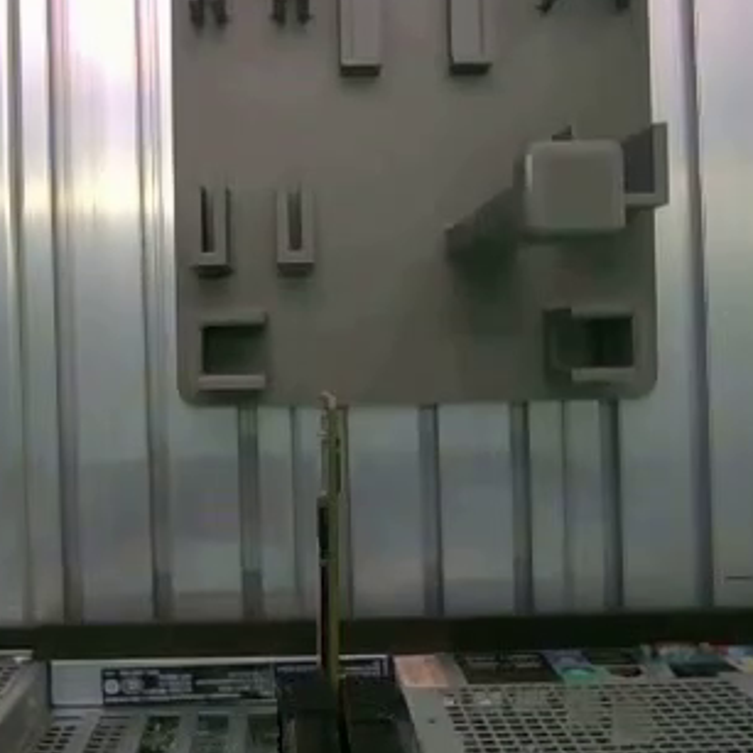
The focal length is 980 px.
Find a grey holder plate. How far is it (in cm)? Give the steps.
Location: (420, 145)
Endpoints: (175, 157), (663, 143)
Size in pixels = √((663 − 175)² + (157 − 143)²) = 488 px
Actual size ≈ 20.1 cm
Depth = focal length × actual size / size in pixels = 980 × 20.1 / 488 = 40.4 cm
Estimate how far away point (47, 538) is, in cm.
42.9
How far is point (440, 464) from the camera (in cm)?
42.6
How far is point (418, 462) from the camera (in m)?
0.427
